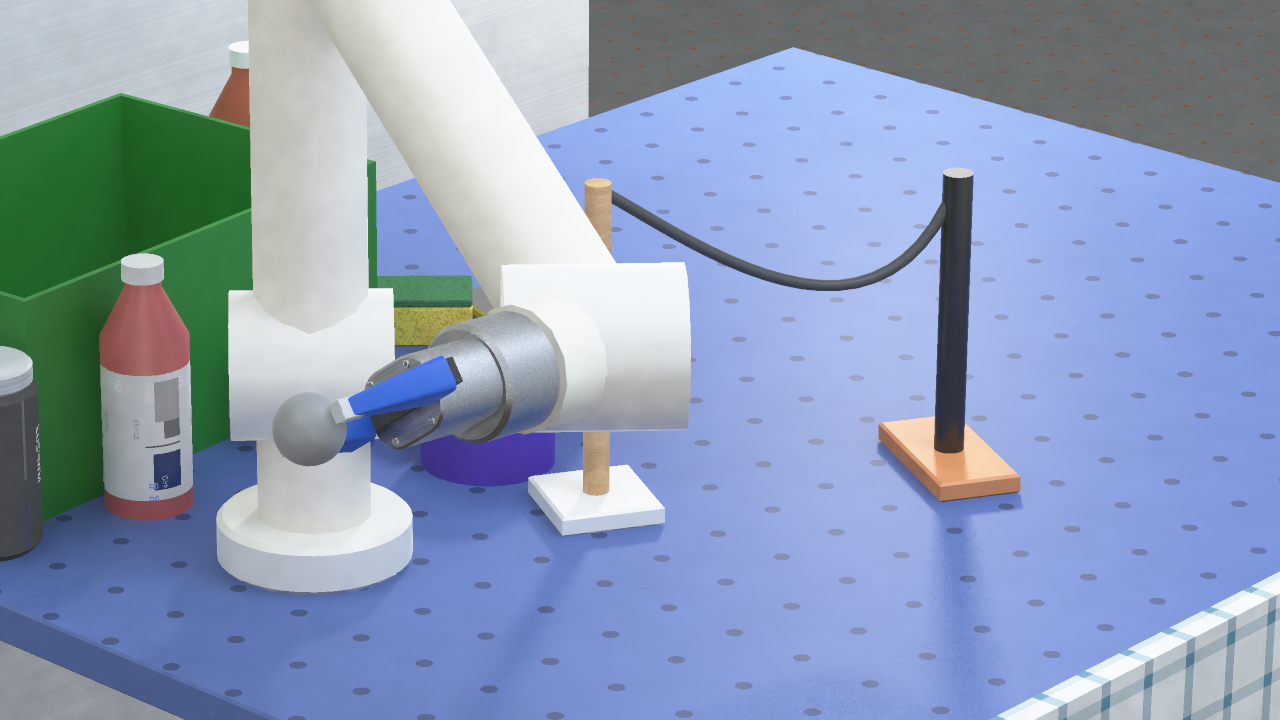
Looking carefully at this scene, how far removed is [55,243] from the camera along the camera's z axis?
3.908m

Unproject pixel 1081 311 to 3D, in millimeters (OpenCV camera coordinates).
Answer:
(349, -38, 3987)

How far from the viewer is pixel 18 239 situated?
12.704 ft

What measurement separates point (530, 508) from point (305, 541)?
0.211 metres

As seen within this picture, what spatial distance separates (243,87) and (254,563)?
586 millimetres

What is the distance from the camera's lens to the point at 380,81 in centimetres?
323.3

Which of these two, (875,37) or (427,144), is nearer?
(427,144)

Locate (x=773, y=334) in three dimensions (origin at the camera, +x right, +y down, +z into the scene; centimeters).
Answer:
(10.4, -2.0, 393.3)

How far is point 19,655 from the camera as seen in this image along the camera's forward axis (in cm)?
443.5

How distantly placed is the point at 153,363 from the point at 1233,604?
0.810m

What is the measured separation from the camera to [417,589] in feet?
11.398

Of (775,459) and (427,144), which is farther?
(775,459)

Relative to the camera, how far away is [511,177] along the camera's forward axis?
10.321 feet

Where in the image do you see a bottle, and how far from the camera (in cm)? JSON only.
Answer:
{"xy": [146, 399], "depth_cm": 354.8}

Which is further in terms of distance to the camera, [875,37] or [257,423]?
[875,37]

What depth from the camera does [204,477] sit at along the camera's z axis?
365.6 centimetres

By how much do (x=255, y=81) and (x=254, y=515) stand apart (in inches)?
12.34

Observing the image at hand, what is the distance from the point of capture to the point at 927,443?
12.104 ft
